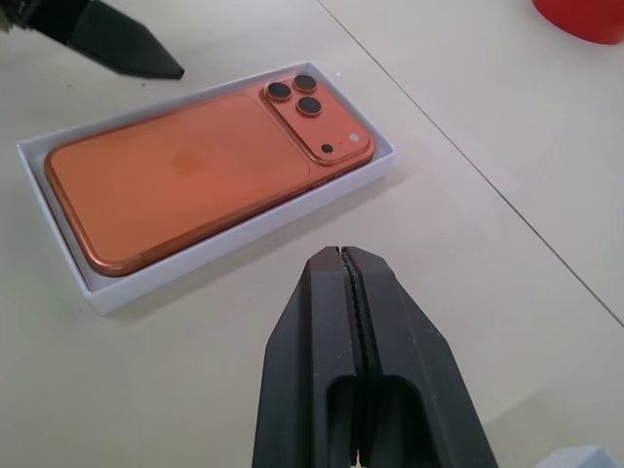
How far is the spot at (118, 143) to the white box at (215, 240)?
7.2 cm.
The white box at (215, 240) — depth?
18.2 cm.
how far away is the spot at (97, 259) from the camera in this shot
15.9 cm.
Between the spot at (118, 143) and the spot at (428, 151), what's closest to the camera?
The spot at (118, 143).
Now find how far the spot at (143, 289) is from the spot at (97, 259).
2.5 cm.
